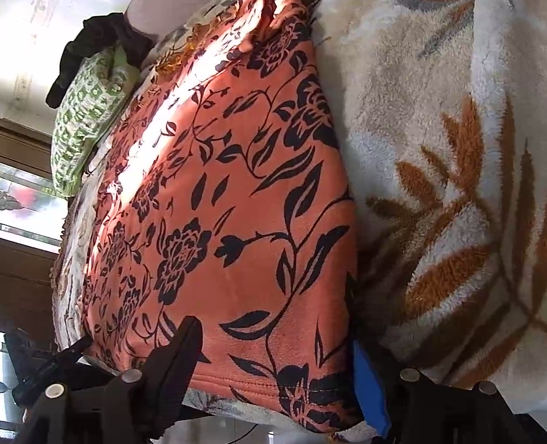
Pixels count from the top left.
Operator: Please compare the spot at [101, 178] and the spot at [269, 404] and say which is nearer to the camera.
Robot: the spot at [269, 404]
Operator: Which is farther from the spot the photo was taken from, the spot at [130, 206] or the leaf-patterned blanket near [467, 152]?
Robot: the spot at [130, 206]
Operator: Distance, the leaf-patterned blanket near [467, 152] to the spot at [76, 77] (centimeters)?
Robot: 92.5 centimeters
